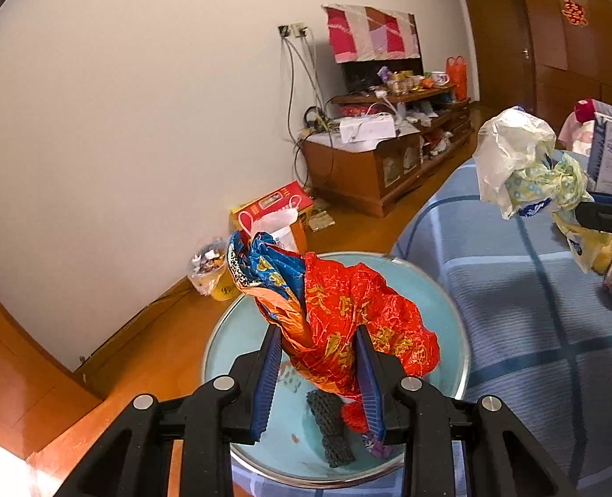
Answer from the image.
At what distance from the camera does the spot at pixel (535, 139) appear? 10.2 centimeters
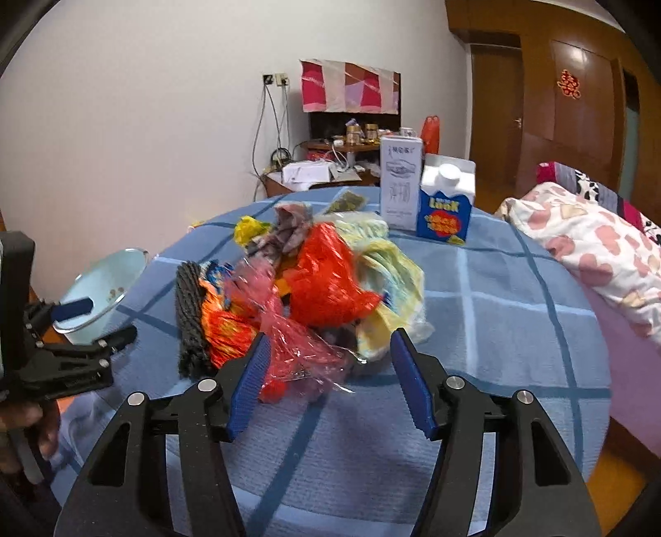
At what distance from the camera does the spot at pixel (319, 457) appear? 12.3 centimeters
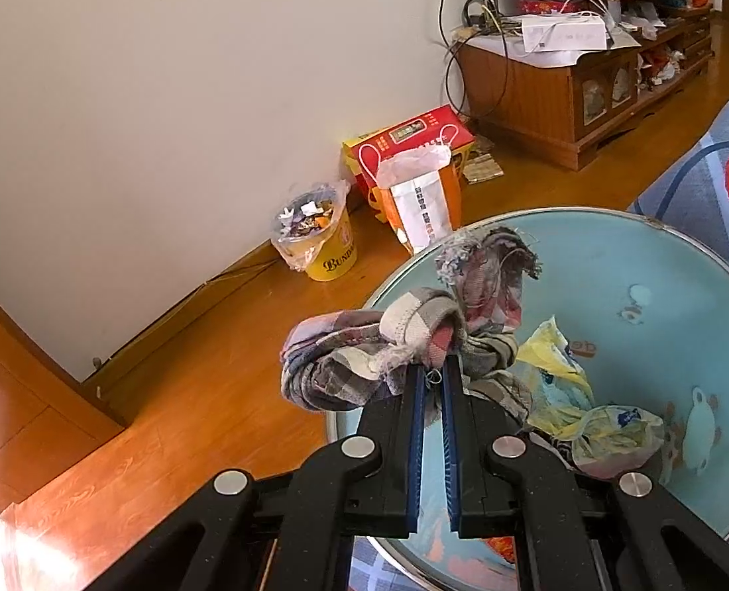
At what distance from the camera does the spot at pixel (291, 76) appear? 105.7 centimeters
